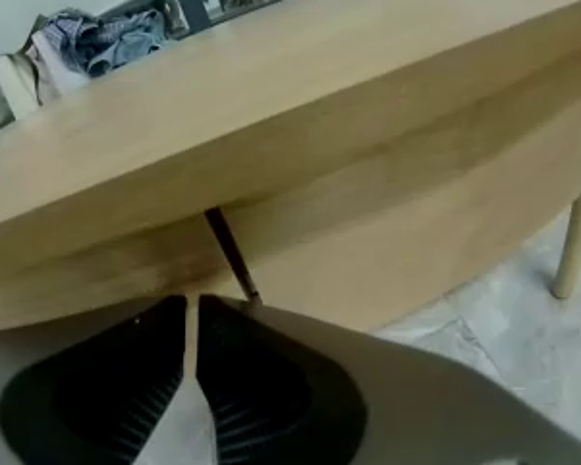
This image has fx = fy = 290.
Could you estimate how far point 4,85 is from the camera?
504 millimetres

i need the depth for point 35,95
551 millimetres

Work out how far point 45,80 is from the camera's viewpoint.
559 millimetres

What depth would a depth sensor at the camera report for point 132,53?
616 millimetres

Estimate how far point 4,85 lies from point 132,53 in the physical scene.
421 millimetres

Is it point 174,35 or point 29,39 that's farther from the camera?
Point 174,35

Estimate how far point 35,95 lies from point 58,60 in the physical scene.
185 millimetres

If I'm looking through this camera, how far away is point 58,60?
470 millimetres

